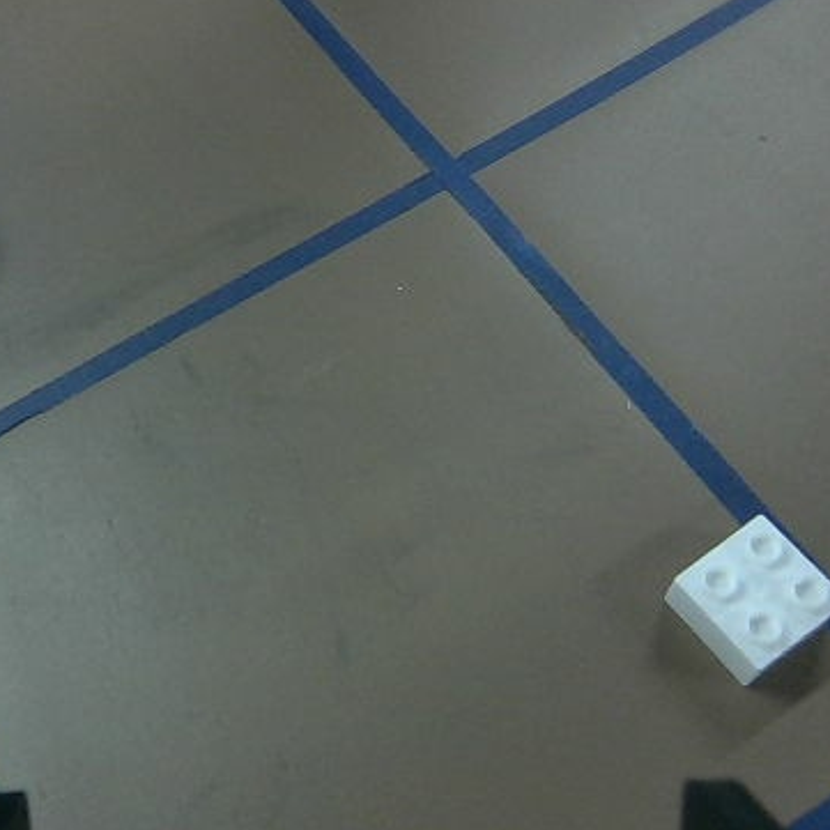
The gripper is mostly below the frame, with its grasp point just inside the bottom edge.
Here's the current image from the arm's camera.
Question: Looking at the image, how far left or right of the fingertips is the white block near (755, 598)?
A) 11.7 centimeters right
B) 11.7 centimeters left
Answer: A)

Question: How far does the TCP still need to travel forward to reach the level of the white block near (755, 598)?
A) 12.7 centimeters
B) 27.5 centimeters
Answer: A)

